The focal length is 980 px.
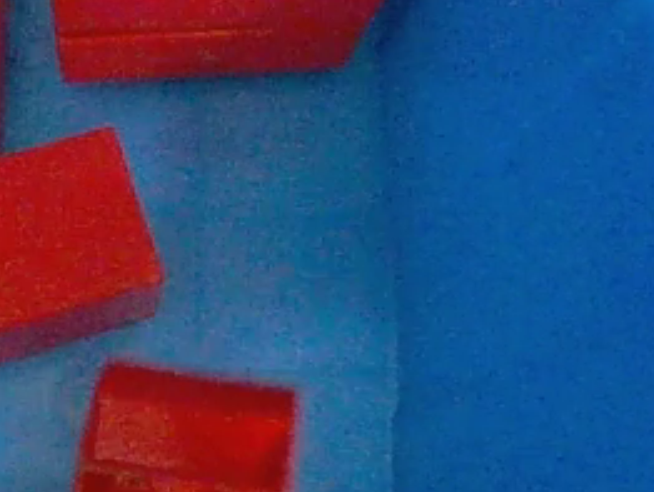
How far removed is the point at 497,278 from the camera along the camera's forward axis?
16.1 centimetres

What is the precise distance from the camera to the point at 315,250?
0.216 m

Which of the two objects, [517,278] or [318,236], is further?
[318,236]

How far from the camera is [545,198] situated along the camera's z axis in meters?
0.147

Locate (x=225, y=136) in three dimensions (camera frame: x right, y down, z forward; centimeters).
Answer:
(-2.3, -2.4, 21.9)

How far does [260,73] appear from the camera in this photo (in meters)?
0.224

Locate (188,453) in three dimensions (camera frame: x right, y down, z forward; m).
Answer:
(-0.021, 0.032, 0.147)

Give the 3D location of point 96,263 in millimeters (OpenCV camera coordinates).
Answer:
(-42, 3, 174)

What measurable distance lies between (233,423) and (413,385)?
60 millimetres

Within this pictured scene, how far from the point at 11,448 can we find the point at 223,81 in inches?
3.70

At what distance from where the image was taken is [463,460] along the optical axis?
0.560 ft

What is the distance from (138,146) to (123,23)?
1.32 inches

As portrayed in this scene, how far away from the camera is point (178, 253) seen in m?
0.210

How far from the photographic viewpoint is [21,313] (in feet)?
0.555

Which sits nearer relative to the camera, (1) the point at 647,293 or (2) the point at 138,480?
(1) the point at 647,293

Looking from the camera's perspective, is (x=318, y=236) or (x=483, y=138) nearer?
(x=483, y=138)

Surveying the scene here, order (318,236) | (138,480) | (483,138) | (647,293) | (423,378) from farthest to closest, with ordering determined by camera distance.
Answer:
(318,236)
(423,378)
(483,138)
(138,480)
(647,293)

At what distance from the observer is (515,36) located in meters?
0.159

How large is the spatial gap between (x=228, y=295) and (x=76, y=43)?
61mm

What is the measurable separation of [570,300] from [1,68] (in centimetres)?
13.0

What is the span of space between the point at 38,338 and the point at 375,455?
0.246 ft

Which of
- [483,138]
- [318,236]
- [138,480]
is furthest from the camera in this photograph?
[318,236]

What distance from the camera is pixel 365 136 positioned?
0.226 m
